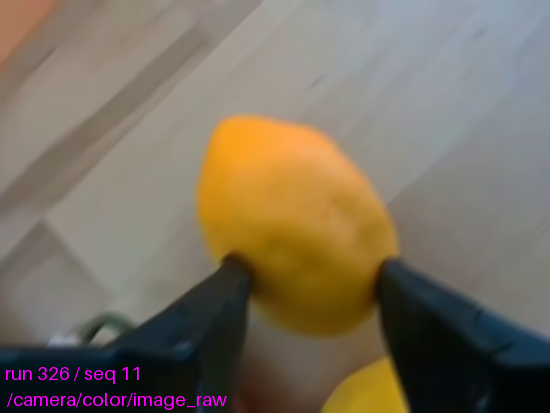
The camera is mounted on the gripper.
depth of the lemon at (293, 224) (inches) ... 4.0
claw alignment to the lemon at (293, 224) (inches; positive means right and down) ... -0.1, -0.7
